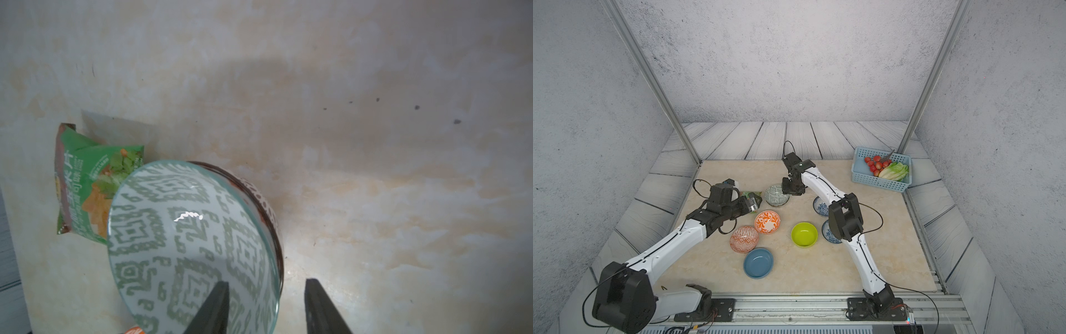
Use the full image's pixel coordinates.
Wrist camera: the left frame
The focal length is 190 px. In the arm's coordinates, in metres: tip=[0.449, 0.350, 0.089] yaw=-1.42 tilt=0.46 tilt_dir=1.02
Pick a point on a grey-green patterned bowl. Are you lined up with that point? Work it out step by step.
Grey-green patterned bowl: at (185, 230)
Going straight down, the gripper lands at: (293, 223)
Error right in the picture ~ -0.067 m
Error up in the picture ~ 0.005 m, after correcting for the viewing angle (in raw pixels, the point is below the landing spot)
Picture right, in the arm's axes = (cos(yaw), sin(yaw)) = (cos(-1.42), sin(-1.42)) = (0.150, -0.989)
Picture up, in the arm's axes = (-sin(yaw), cos(yaw)) = (0.989, 0.150)
Move = error right * picture right + error up * picture up = -0.067 * (0.150, -0.989) + 0.005 * (0.989, 0.150) = (-0.005, 0.067) m
New position = tip + move = (0.449, 0.350) + (-0.005, 0.067) = (0.444, 0.417) m
Length of the move = sqrt((-0.005)**2 + 0.067**2) = 0.067 m
Lined up (within 0.02 m)? 0.067 >= 0.02, so no
